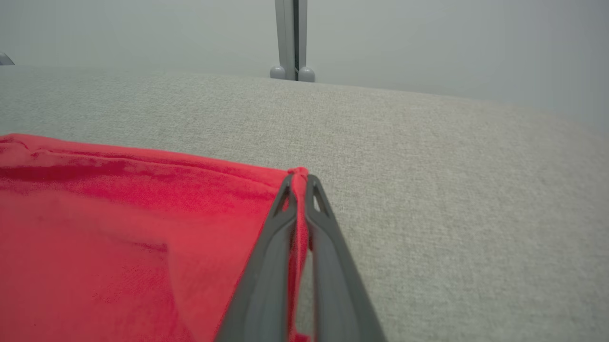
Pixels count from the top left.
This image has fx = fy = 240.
What's the distance to point <420, 136> from the camera position?
(A) 46 mm
(B) 125 mm
(C) 76 mm
(D) 206 mm

D

Is point <401, 123> nearer to the camera than point <326, 149>, or the other way round?
(A) point <401, 123>
(B) point <326, 149>

B

Which of these two is further from the camera: point <529, 102>, point <541, 189>?
(A) point <541, 189>
(B) point <529, 102>

B

Would point <370, 197> be farther from the viewpoint than point <423, 20>?
(A) Yes
(B) No

B

Straight-line distance, point <423, 20> to point <370, 197>?
(A) 241 mm
(B) 132 mm
(C) 72 mm
(D) 441 mm

D

